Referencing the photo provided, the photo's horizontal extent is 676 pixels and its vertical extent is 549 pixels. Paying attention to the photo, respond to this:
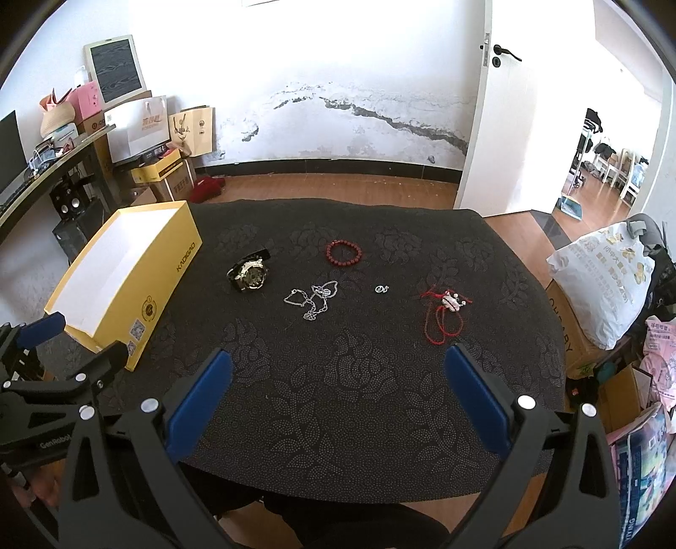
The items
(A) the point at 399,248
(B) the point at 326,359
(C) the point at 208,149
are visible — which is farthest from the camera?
(C) the point at 208,149

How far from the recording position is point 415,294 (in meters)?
0.402

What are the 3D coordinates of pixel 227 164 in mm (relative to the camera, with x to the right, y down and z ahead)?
(-820, -825, 1644)

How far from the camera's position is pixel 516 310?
14.64 inches

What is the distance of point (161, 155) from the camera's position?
1.150 metres

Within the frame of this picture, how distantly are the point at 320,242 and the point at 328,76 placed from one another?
1.329m

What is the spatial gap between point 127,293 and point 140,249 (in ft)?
0.900

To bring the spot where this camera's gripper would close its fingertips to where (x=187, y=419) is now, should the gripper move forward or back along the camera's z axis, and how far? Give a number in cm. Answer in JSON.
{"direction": "back", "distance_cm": 6.4}

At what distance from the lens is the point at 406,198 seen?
1462 millimetres

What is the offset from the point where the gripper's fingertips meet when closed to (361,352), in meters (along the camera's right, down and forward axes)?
(0.027, 0.066, 0.206)

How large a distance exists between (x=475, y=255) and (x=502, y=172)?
1.011m

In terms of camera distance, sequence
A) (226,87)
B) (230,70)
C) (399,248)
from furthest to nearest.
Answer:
1. (226,87)
2. (230,70)
3. (399,248)

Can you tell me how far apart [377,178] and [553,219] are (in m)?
1.388

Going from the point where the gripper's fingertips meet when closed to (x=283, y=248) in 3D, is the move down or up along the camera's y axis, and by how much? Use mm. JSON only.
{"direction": "up", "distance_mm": 89}

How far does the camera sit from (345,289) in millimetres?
409

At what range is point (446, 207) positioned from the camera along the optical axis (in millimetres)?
1399

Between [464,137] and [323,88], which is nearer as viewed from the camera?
[323,88]

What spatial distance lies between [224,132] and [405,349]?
1.810m

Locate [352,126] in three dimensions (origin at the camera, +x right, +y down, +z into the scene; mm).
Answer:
(81, -943, 1431)

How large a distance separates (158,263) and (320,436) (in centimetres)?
36.1

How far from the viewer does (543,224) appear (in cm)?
135.1

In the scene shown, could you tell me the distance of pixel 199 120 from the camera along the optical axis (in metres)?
1.279

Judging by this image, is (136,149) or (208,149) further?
(208,149)

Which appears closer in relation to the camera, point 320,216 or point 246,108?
point 320,216

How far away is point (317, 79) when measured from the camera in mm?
1212

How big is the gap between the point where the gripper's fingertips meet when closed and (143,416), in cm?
9.8

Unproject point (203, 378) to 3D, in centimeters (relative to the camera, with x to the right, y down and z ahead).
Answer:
(-5.2, 3.9, 8.3)
